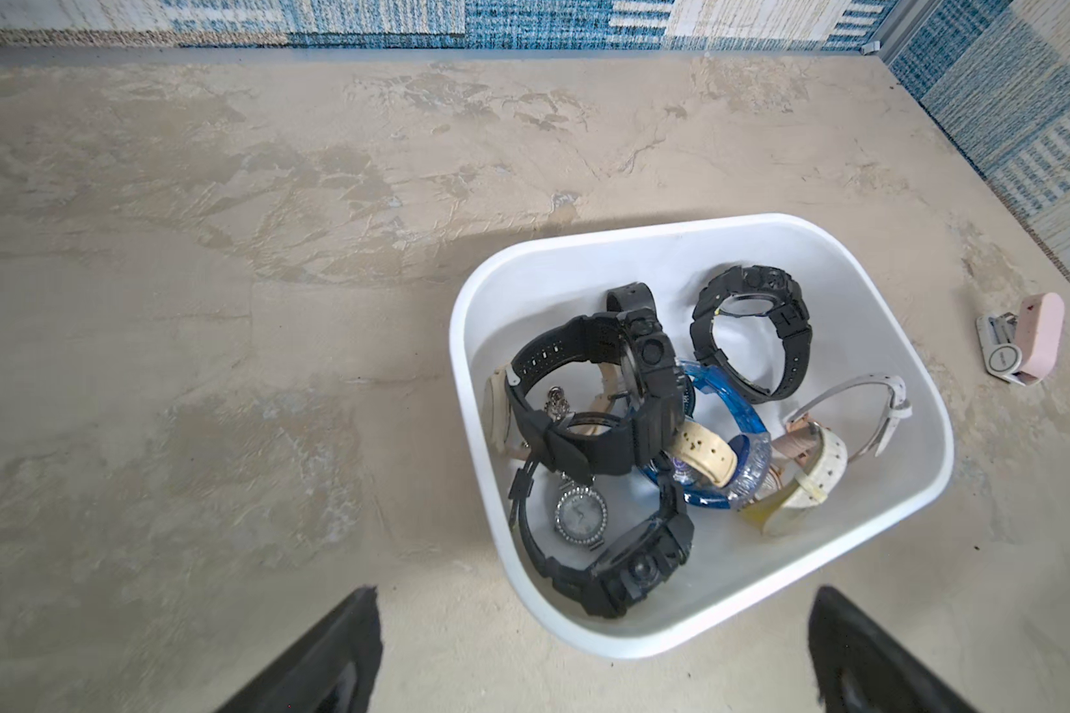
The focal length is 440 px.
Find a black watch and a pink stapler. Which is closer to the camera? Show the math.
Black watch: pixel (755, 290), depth ≈ 25.4 cm
Pink stapler: pixel (1019, 341), depth ≈ 33.9 cm
Depths: 25.4 < 33.9
Answer: black watch
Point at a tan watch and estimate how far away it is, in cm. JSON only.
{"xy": [698, 446], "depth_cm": 18.9}
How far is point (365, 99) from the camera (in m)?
0.298
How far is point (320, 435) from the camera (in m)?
0.205
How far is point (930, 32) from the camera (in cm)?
52.6
